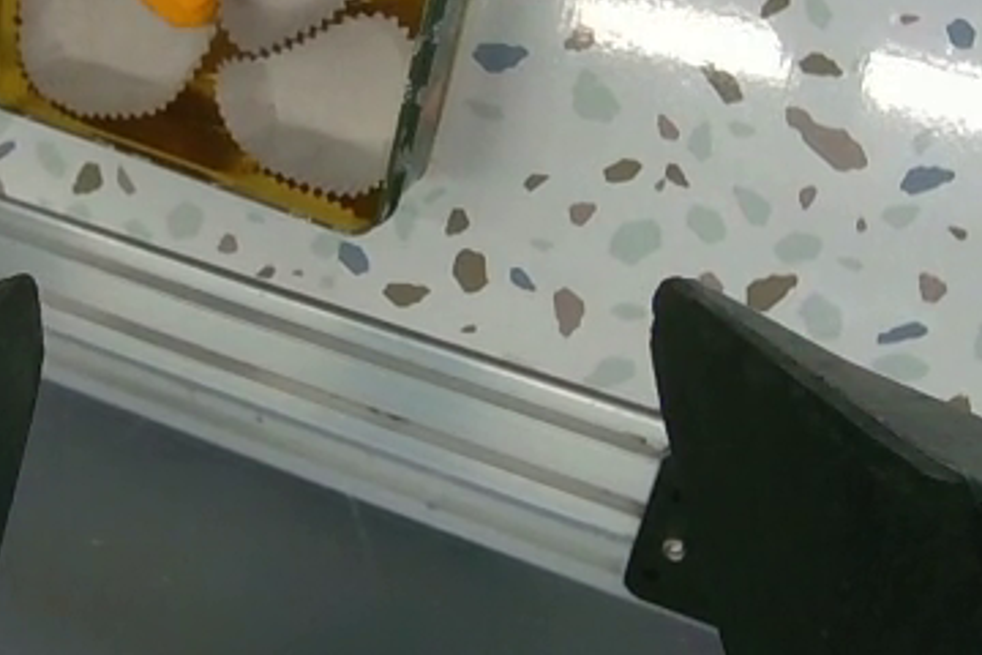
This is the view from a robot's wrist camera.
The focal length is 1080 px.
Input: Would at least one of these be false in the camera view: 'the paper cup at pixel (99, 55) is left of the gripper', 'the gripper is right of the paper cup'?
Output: no
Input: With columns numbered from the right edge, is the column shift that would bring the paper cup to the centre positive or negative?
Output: negative
